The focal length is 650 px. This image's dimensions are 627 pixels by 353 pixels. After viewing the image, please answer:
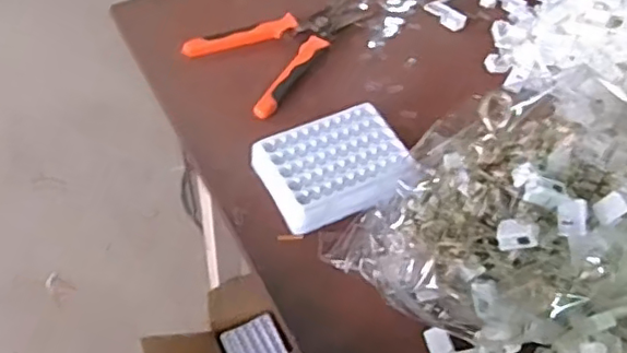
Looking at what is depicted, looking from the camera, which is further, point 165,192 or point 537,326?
point 165,192

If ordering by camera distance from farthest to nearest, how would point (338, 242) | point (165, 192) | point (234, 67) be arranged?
point (165, 192), point (234, 67), point (338, 242)

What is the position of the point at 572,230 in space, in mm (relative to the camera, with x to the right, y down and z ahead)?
(186, 38, 456)

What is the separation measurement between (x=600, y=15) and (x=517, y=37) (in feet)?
0.30

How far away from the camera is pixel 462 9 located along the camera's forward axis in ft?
2.58

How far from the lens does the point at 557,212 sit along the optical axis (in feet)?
1.53

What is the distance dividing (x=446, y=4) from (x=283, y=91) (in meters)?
0.24

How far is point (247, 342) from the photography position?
1098 millimetres

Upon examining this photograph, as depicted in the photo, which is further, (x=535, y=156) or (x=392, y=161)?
(x=392, y=161)

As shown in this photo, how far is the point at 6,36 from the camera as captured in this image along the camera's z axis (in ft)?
6.91

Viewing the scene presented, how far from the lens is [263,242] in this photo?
56.6cm

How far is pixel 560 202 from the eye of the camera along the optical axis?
0.46m

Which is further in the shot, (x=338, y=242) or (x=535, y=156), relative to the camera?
(x=338, y=242)

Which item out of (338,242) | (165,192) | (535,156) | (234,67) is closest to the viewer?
(535,156)

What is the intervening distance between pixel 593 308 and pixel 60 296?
1.08m

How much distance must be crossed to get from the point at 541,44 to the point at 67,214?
108.5 centimetres

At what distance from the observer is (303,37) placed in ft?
2.39

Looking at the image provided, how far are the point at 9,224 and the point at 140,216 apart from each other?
11.20 inches

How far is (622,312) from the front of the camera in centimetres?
50.5

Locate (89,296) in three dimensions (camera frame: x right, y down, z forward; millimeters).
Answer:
(-445, 239, 1288)

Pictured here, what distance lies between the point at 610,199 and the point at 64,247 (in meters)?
1.19

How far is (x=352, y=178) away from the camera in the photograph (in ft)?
1.90

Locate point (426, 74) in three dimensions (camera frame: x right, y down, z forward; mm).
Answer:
(127, -114, 723)
